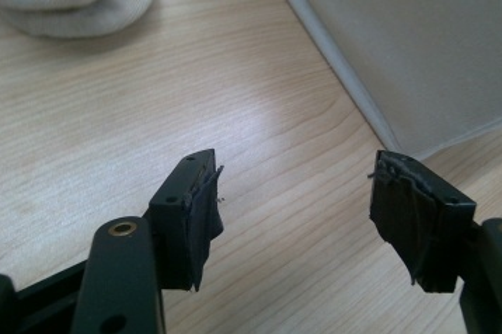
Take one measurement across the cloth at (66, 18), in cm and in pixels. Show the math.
Physical size ~ 5.7 cm
Endpoints: (4, 18), (138, 18)
Apparent size = 138 - 4 = 134 px
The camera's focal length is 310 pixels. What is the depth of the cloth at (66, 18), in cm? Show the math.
Distance from the camera = focal length * physical size / apparent size = 310 * 5.7 / 134 = 13.2 cm
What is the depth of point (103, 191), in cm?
12.6
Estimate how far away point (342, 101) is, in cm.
16.8
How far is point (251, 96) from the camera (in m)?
0.154
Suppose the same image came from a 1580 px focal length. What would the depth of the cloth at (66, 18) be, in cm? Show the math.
Distance from the camera = focal length * physical size / apparent size = 1580 * 5.7 / 134 = 67.2 cm
